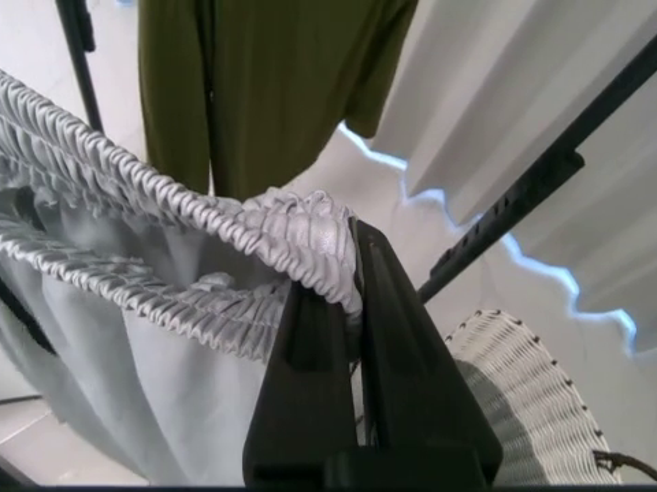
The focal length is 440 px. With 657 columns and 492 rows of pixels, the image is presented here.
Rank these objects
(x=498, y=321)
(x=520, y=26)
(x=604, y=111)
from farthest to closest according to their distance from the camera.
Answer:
(x=520, y=26) → (x=498, y=321) → (x=604, y=111)

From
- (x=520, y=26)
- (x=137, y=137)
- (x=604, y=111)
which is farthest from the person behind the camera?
(x=137, y=137)

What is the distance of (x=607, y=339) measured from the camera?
1.29 meters

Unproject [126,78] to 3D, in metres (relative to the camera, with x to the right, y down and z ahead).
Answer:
(-0.620, -0.515, 1.327)

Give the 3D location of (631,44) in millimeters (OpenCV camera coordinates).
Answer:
(573, -383, 863)

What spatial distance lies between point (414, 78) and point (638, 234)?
68.1 centimetres

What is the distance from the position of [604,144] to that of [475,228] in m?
0.65

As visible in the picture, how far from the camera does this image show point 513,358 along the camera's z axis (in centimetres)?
73.7

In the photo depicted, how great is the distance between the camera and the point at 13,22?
1.33 meters

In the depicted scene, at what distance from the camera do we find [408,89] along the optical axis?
1.21 m

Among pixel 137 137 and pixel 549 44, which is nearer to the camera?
pixel 549 44

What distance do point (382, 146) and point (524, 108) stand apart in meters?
0.44

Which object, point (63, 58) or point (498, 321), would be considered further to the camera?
point (63, 58)

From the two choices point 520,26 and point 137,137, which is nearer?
point 520,26

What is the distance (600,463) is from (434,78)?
912 mm

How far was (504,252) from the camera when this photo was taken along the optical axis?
135.4 centimetres

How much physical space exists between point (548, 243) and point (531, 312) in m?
0.20

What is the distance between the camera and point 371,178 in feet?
4.51

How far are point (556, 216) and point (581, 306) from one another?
290 mm

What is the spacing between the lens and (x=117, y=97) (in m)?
1.28

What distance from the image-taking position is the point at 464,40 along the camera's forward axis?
1.05 metres

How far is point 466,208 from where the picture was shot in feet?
4.27

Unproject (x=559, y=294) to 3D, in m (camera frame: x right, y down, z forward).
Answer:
(0.671, 0.142, 1.326)
